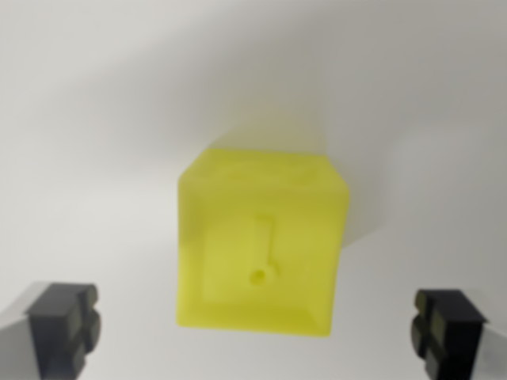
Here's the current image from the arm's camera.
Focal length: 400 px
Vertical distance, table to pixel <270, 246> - 4.9 centimetres
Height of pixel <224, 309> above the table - 5.1 centimetres
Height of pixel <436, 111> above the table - 0.0 centimetres
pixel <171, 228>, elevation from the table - 0.0 centimetres
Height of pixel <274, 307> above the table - 5.0 centimetres
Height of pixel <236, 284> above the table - 5.0 centimetres
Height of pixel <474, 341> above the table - 9.5 centimetres
